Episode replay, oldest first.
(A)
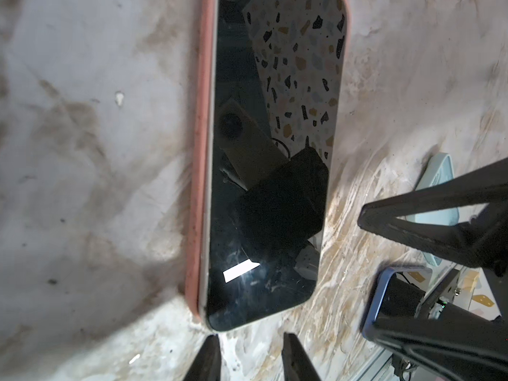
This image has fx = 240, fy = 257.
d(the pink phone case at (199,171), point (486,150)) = 0.469 metres
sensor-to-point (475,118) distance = 0.312 metres
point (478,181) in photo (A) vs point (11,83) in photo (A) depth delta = 0.038 metres
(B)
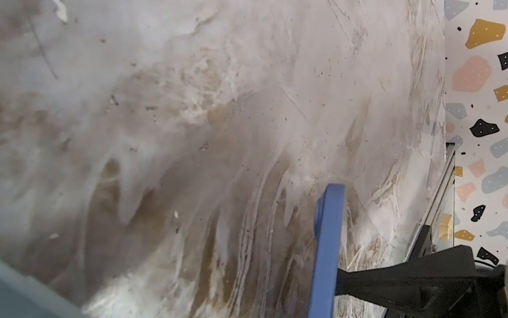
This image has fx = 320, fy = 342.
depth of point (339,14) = 0.212 metres
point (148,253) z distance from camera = 0.123 metres
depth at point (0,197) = 0.092 metres
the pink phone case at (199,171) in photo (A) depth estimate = 0.096 metres
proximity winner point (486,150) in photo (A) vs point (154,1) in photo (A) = Point (154,1) in photo (A)
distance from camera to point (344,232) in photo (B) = 0.241 metres
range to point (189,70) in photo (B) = 0.131 metres
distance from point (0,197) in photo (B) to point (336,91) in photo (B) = 0.182 metres
